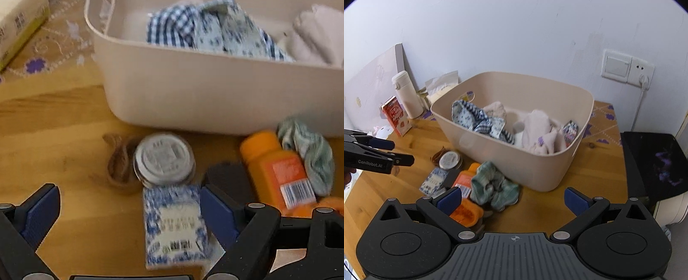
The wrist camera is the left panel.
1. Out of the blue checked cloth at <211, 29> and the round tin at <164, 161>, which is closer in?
The blue checked cloth.
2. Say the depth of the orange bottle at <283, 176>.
0.228m.
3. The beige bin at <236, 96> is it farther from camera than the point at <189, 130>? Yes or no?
No.
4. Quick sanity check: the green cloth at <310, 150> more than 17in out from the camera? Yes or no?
No.
